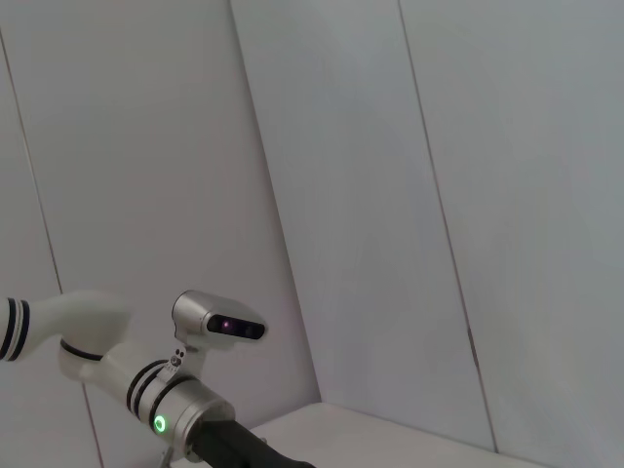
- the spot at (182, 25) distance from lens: 97.2 centimetres
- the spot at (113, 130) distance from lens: 91.6 centimetres
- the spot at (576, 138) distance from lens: 53.5 centimetres
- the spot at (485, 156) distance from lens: 62.5 centimetres
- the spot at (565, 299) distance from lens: 58.4 centimetres
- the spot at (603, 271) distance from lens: 54.4 centimetres
